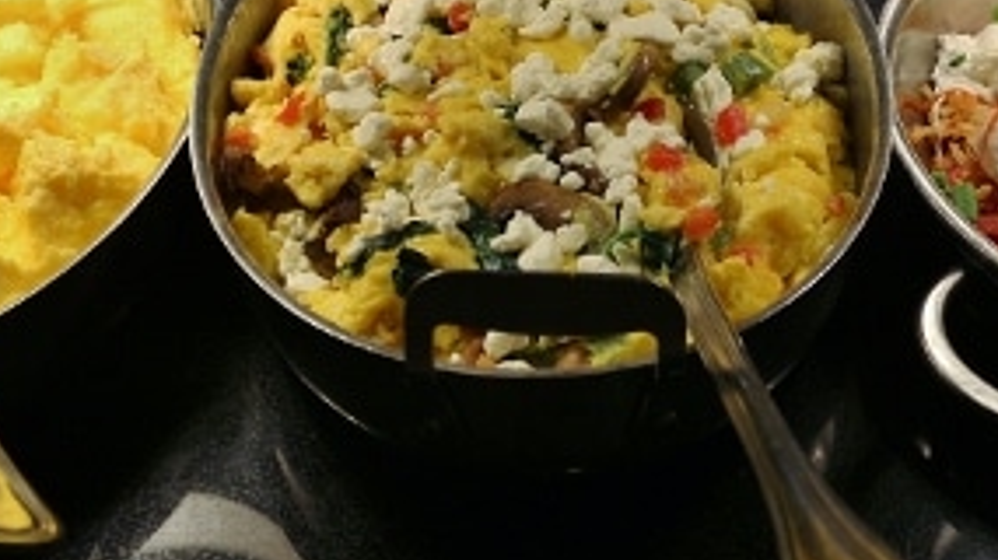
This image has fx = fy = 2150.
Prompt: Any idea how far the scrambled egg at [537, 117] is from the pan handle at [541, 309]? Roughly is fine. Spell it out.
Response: Eighteen centimetres.

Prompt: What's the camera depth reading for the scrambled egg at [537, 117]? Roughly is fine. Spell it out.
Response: Ninety-nine centimetres.

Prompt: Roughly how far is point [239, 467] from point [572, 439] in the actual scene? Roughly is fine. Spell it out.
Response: Nineteen centimetres.

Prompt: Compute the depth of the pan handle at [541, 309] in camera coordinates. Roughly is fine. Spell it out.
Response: Eighty-four centimetres.

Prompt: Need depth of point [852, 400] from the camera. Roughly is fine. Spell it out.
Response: One hundred two centimetres.

